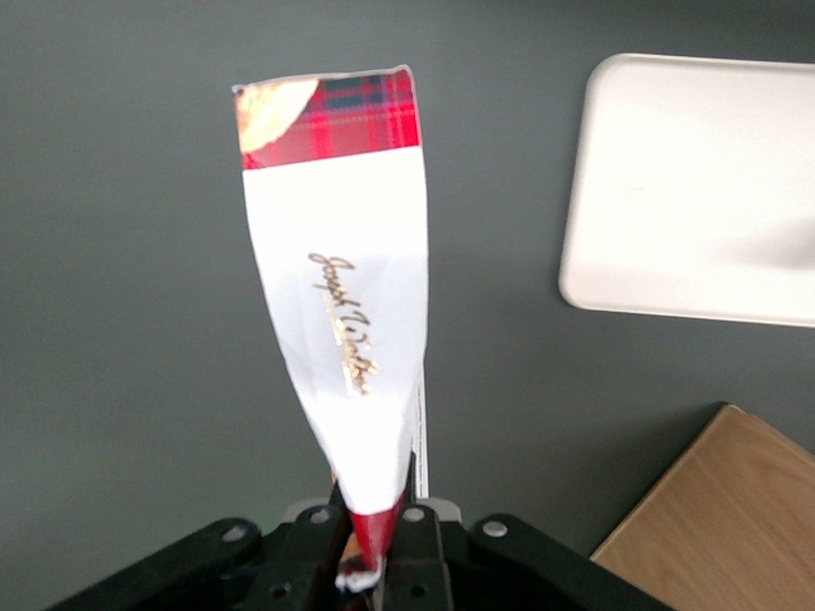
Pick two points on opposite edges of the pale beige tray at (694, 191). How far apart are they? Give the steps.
Real span: about 27.0 cm
Edge pixels: (685, 316), (700, 58)
Span in pixels = sqrt((700 - 685)^2 + (316 - 58)^2) = 258 px
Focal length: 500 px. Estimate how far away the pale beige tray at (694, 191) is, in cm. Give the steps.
Depth = focal length * real span / span in pixels = 500 * 27.0 / 258 = 52.3 cm
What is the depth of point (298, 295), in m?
0.12
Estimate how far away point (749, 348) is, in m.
0.57
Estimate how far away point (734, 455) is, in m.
0.54
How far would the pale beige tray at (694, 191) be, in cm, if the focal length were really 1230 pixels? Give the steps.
Depth = focal length * real span / span in pixels = 1230 * 27.0 / 258 = 128.7 cm
